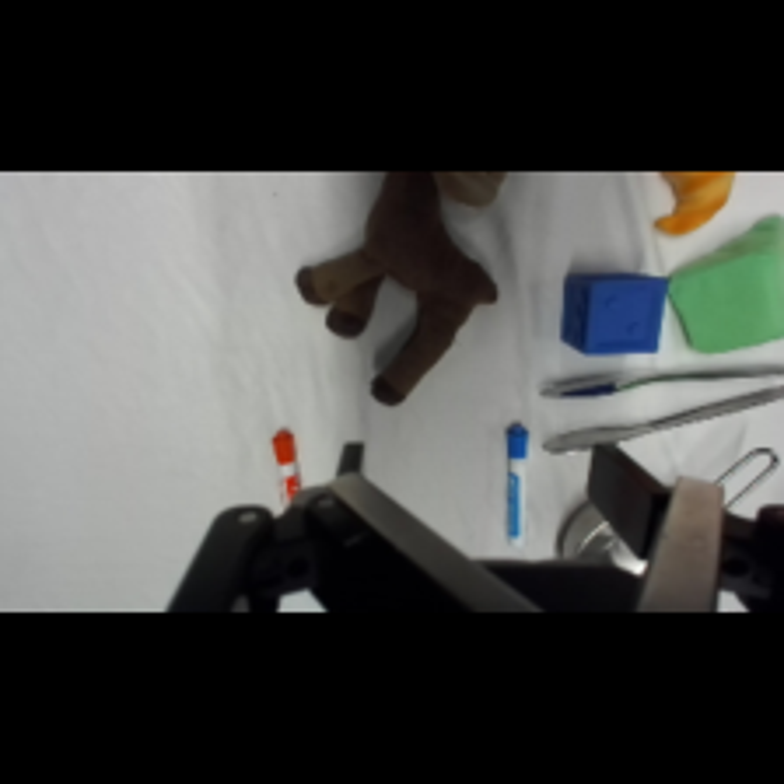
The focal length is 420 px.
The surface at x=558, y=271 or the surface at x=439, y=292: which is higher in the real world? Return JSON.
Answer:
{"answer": "surface at x=439, y=292"}
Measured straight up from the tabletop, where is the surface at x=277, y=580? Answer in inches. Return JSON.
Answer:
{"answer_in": 11.2}
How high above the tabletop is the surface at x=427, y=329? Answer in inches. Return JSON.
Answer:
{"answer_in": 1.7}
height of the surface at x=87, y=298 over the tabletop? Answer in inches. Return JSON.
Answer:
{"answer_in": 0.0}
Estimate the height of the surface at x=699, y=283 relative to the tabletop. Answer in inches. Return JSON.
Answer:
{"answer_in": 0.8}
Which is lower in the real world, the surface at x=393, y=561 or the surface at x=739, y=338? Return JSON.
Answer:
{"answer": "surface at x=739, y=338"}
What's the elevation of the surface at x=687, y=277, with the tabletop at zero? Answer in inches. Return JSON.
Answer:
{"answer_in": 0.7}
